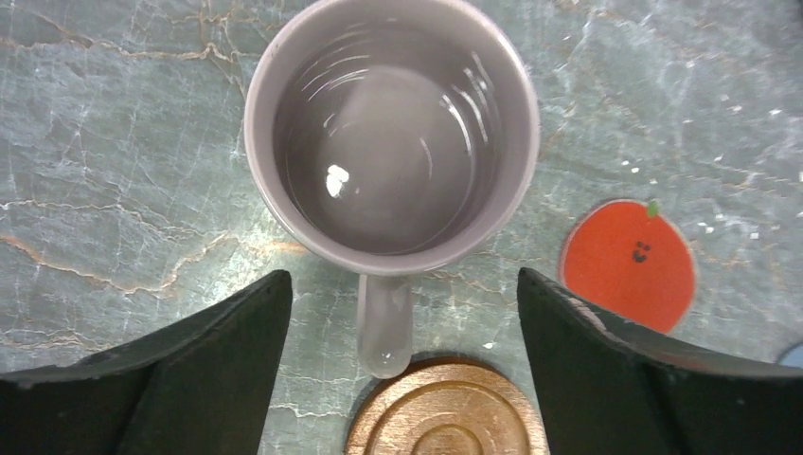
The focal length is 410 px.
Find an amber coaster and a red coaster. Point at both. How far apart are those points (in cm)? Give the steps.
Amber coaster: at (447, 409), depth ≈ 21.6 cm
Red coaster: at (626, 261), depth ≈ 23.6 cm
Offset in the image plane ≈ 13.1 cm
Depth offset = 23.6 − 21.6 = 2.0 cm
Total distance = √(offset in the image plane² + depth offset²) = √(13.1² + 2.0²) = 13.3 cm
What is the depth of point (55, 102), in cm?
19.5
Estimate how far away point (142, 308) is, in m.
0.202
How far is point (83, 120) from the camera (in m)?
0.197
